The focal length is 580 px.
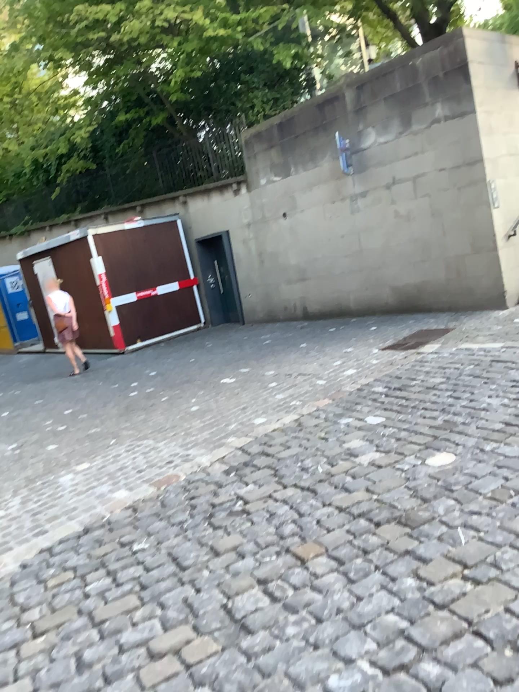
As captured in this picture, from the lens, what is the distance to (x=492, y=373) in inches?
186

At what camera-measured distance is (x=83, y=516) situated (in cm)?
362

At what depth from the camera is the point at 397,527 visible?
263cm

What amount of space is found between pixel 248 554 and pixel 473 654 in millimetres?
1174

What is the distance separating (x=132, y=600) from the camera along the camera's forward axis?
2.51 metres

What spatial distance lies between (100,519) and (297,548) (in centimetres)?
145

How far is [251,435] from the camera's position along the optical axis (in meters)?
4.58

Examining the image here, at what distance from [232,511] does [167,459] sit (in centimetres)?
127

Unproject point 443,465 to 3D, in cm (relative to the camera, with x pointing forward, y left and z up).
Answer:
(320, -103, -70)

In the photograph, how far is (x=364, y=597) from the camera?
2178mm

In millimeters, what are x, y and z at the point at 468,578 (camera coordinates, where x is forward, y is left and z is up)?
(2143, -778, -892)

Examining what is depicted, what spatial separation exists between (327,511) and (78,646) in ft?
4.31

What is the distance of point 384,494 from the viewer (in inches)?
118

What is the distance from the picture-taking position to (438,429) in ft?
12.4

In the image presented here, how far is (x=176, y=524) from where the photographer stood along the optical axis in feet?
10.6

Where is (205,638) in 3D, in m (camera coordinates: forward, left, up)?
(2.15, 0.20, -1.12)
